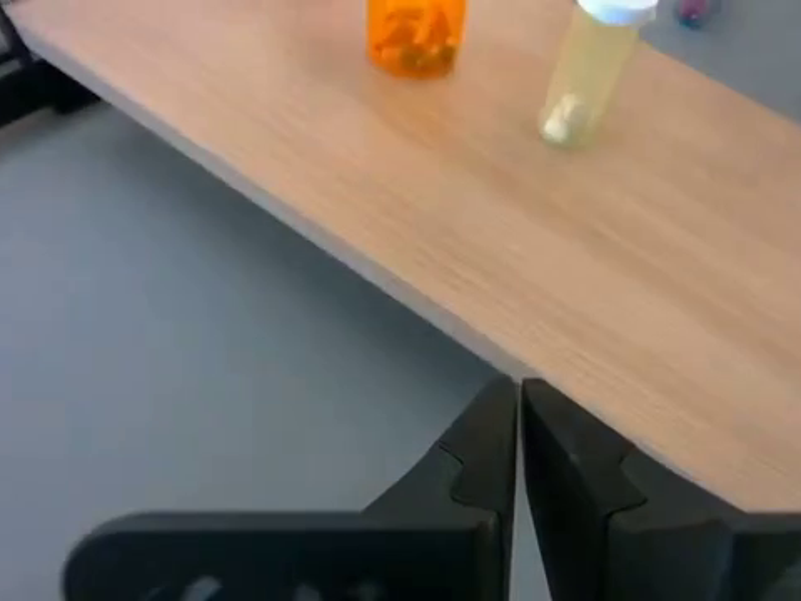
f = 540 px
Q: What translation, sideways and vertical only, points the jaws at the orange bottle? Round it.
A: 3 cm to the left / 9 cm up.
